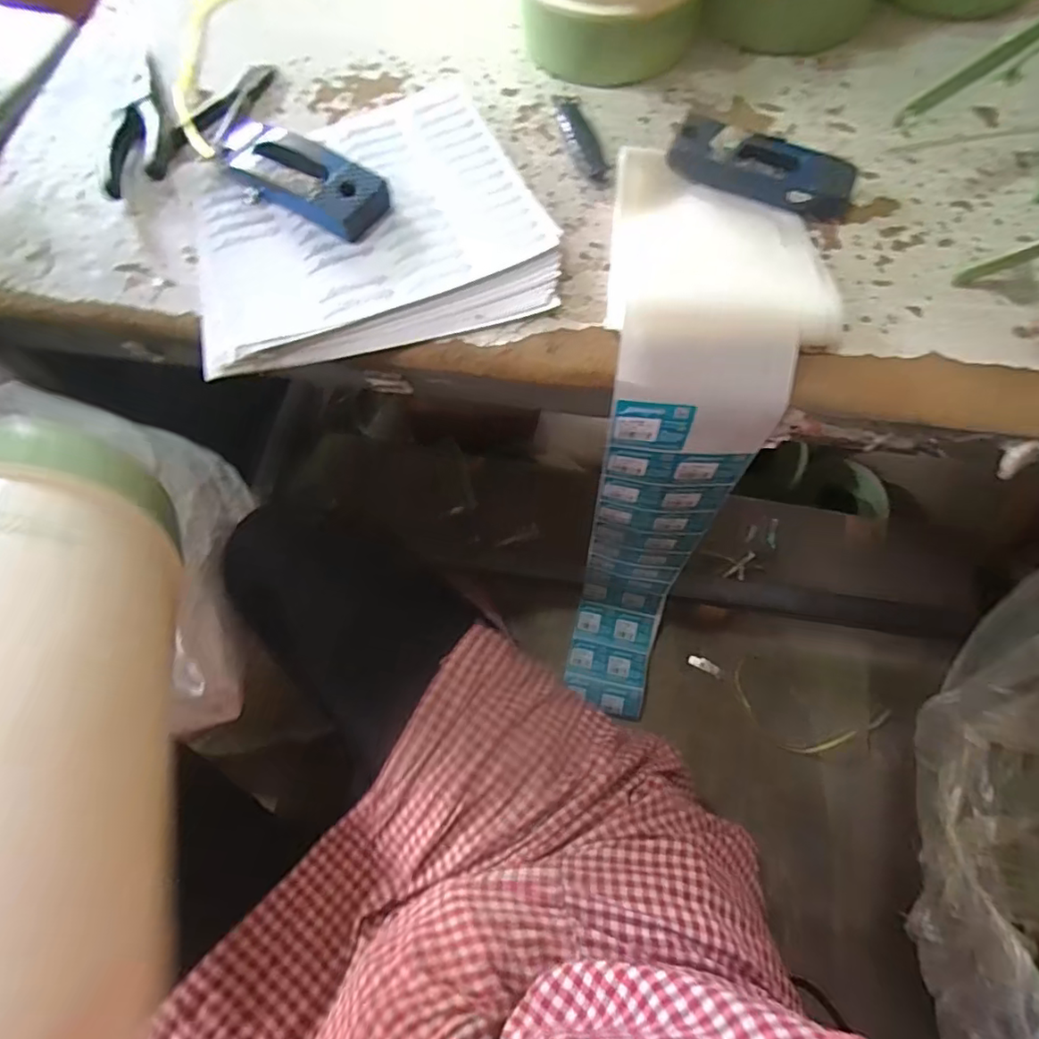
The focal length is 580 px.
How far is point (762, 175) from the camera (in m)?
0.420
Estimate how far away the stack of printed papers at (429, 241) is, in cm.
42.7
